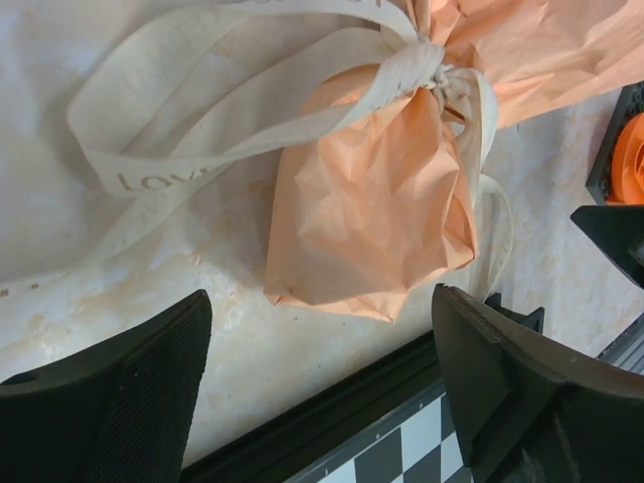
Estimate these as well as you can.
How far does the camera sit from the spot at [351, 262]? Report lengths in mm. Answer: 169
Estimate the distance from the camera to the spot at [631, 233]. Report lengths in mm. Answer: 309
I need to know: is the spot at [72, 289] over 290 mm from the camera? Answer: No.
